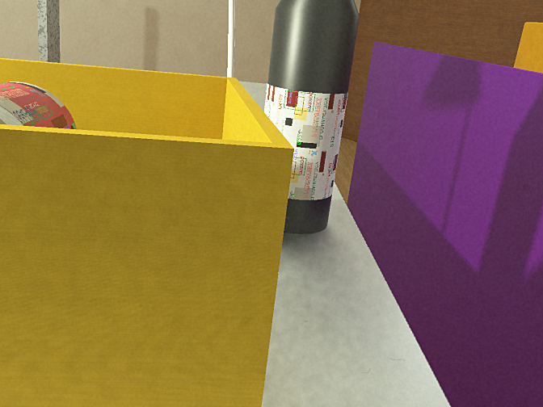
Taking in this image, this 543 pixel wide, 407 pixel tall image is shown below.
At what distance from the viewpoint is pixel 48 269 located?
233mm

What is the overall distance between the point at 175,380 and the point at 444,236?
987mm

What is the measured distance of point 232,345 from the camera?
0.853ft

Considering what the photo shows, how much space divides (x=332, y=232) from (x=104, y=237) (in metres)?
0.41

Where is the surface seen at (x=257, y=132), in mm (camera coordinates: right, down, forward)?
(-7, -37, 281)

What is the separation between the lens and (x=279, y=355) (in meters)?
0.38

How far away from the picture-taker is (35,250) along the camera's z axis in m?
0.23

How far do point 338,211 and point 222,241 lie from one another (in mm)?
462

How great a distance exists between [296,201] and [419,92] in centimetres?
92.7

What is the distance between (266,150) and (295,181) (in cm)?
35.4

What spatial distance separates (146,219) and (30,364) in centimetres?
9.1

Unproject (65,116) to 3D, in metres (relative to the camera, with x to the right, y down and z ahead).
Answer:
(-0.128, -0.054, 0.333)

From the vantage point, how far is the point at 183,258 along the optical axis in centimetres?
24.1

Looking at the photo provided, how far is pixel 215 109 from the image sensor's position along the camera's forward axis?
1.548 feet

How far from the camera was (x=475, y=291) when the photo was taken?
3.261 ft

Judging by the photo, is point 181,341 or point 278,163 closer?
point 278,163

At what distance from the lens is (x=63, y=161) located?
0.716ft

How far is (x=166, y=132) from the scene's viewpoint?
472 millimetres

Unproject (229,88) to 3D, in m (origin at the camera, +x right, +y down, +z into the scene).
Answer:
(-0.035, -0.095, 0.444)
